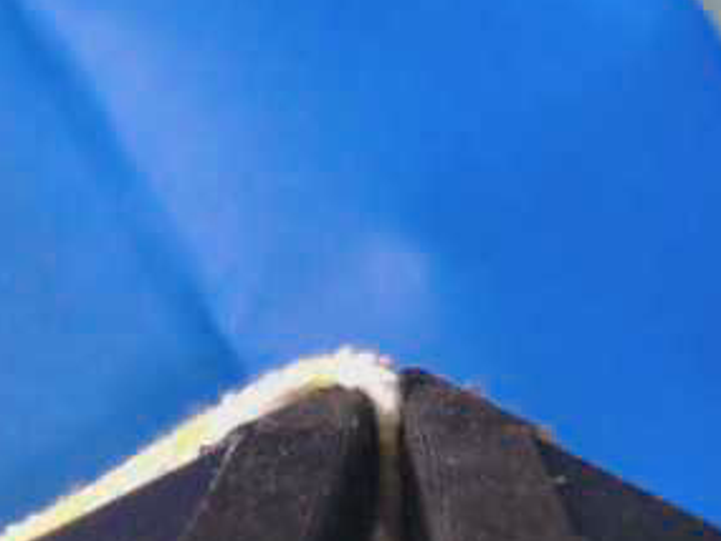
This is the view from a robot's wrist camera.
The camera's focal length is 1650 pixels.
What's the depth to the surface at (325,274)?
1) 52.0 centimetres
2) 21.4 centimetres
3) 13.7 centimetres
4) 33.3 centimetres
4) 33.3 centimetres

What's the distance from my viewpoint to the surface at (573,372)?
1) 12.0 centimetres
2) 32.2 centimetres
3) 19.7 centimetres
4) 52.7 centimetres
2) 32.2 centimetres

What is the Euclidean distance between the surface at (573,372) and the surface at (464,357), in centimetres?
2.2 centimetres

